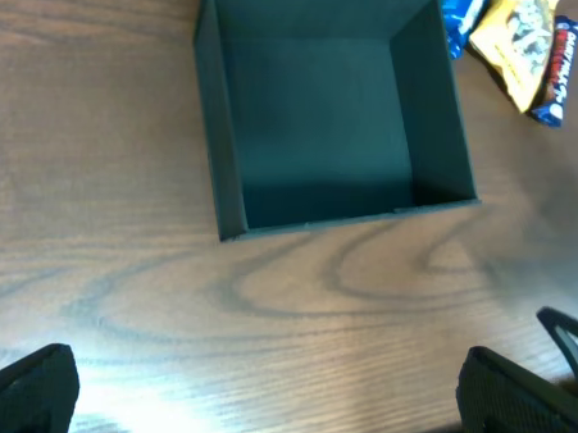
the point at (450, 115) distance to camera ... 35.6 centimeters
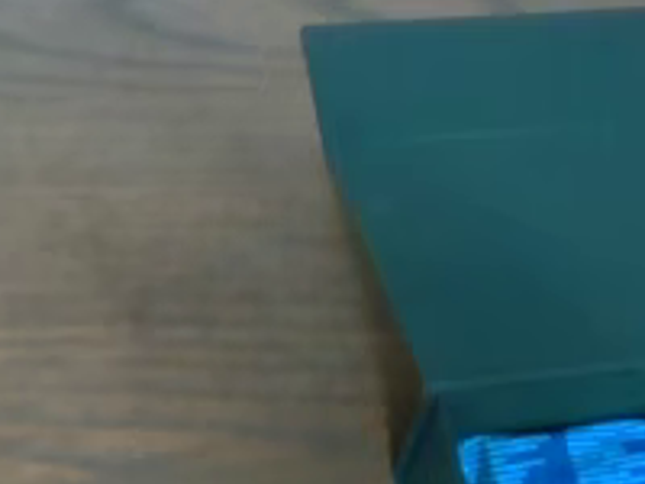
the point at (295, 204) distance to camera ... 49.0 centimeters
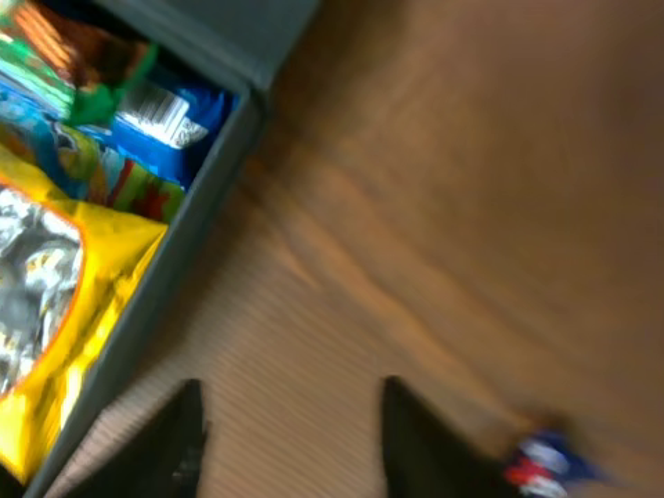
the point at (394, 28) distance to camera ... 20.3 centimeters
